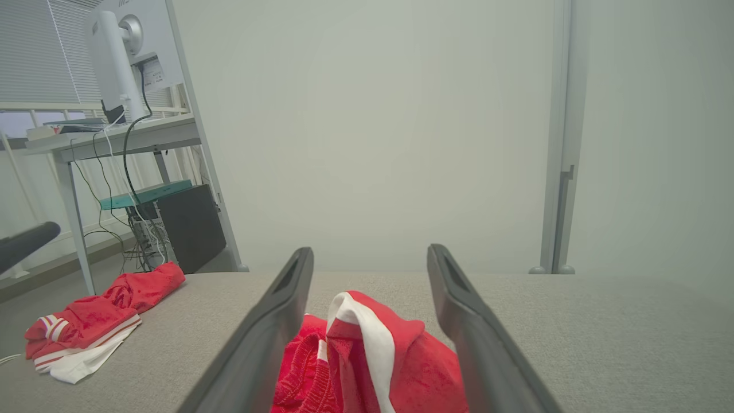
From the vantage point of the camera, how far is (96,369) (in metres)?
0.356

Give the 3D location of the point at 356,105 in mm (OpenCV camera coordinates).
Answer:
(-26, -324, 734)

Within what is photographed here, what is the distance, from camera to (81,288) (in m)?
1.725

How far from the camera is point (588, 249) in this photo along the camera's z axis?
2.308 ft

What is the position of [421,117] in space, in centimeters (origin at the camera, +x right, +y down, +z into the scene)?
(13.6, -28.1, 70.3)

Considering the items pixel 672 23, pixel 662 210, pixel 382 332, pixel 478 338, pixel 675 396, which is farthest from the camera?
pixel 662 210

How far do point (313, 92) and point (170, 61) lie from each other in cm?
69.8

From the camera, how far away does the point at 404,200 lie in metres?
0.783

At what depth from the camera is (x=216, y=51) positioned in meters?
0.781

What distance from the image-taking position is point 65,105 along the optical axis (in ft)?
6.968

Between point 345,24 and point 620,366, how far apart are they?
2.661 feet

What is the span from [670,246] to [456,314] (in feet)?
2.960

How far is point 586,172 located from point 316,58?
71.1 centimetres

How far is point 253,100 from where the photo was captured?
2.628ft

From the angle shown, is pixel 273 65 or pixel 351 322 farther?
pixel 273 65

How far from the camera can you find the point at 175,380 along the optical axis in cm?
32.5

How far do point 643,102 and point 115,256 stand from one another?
3.191 meters

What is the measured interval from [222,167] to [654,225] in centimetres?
118.4

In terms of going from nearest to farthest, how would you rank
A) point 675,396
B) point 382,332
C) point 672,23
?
point 382,332 → point 675,396 → point 672,23

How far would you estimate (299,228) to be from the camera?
2.962 feet

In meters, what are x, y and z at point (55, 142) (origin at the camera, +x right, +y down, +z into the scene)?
(-1.292, -0.367, 1.116)

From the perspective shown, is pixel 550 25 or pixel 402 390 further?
pixel 550 25
